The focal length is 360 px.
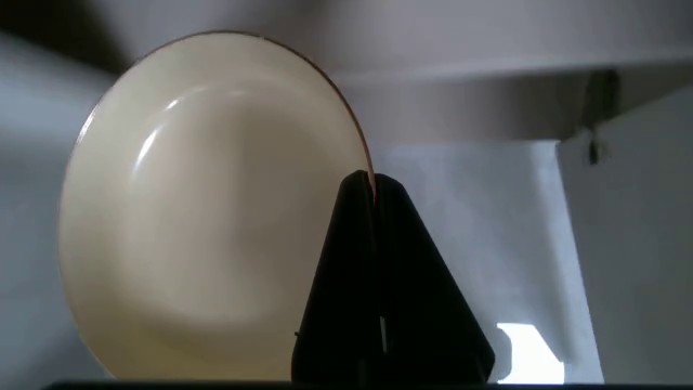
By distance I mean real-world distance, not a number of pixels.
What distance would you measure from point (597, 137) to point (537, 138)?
0.126 metres

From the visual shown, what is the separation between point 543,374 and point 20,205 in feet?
3.023

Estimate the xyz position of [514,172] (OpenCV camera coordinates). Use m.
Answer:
(0.307, -0.039, 0.642)

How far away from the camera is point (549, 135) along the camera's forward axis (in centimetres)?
51.8

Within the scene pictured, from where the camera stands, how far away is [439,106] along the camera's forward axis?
1.825ft

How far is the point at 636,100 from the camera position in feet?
1.058

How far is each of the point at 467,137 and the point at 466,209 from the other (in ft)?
0.530

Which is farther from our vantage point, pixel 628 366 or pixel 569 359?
pixel 569 359

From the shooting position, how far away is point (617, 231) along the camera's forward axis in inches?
15.19

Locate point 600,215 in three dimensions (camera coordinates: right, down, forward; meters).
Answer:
(0.305, 0.025, 0.422)

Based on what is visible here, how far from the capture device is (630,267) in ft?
1.223

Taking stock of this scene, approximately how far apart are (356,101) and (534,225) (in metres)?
0.383

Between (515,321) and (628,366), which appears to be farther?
(515,321)

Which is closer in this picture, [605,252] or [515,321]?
[605,252]

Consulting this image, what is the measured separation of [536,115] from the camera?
0.520 m

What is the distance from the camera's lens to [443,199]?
66.7cm

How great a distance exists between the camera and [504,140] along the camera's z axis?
0.538 metres

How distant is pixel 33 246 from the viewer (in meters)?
0.590

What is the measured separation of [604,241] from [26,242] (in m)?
0.853

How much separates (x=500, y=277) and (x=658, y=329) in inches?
11.66

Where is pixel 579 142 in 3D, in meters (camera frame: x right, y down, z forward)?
(0.295, -0.066, 0.443)
